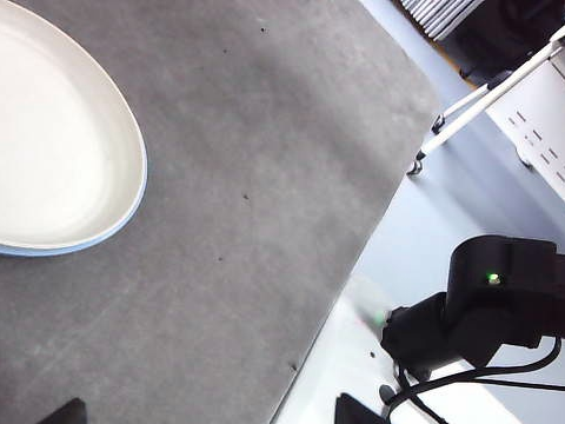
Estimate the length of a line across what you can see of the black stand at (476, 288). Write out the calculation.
True size: about 8.7 cm
Edge pixels: (463, 241), (495, 353)
Size in pixels = sqrt((495 - 463)^2 + (353 - 241)^2) = 116 px
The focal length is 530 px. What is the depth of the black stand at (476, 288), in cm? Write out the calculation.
Depth = focal length * true size / size in pixels = 530 * 8.7 / 116 = 39.8 cm
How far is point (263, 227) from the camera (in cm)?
48.3
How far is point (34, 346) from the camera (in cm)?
32.5
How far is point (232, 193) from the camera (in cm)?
48.1
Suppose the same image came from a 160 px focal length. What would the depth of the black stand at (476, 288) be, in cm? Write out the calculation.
Depth = focal length * true size / size in pixels = 160 * 8.7 / 116 = 12.0 cm
